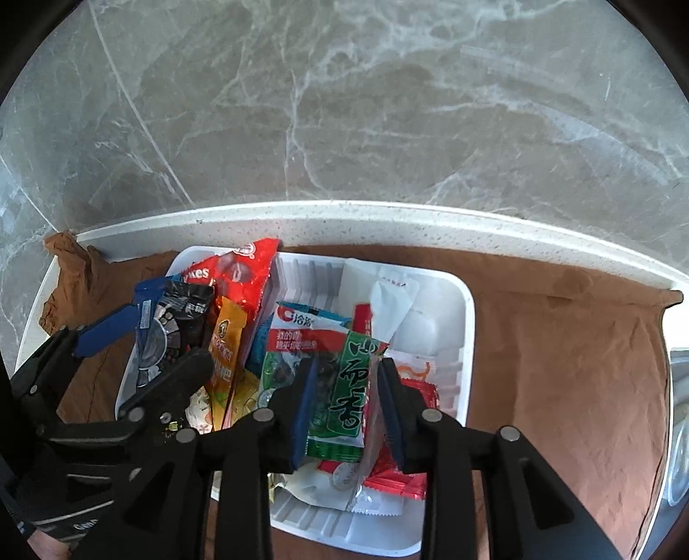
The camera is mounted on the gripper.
The estimated depth of the spot at pixel column 189, row 465 from the camera is 51 mm.
Comparing the green seaweed packet located at column 345, row 396 with the ribbed white plastic tray located at column 467, row 328, the object at greater depth is the ribbed white plastic tray.
The camera depth at the spot at pixel column 471, row 171 is 142 mm.
The distance between the lens and the spot at pixel column 302, row 75 is 104 mm.
Along the camera's viewing axis, the spot at pixel column 572, row 283 is 157 mm out.
Seen from the camera, the spot at pixel column 147, row 228 lies at a depth of 231 mm.
The spot at pixel column 331, row 224 lies at roughly 195 mm from the camera.
The actual distance between the ribbed white plastic tray located at column 467, row 328 and the green seaweed packet located at column 345, row 396 is close to 94 mm.
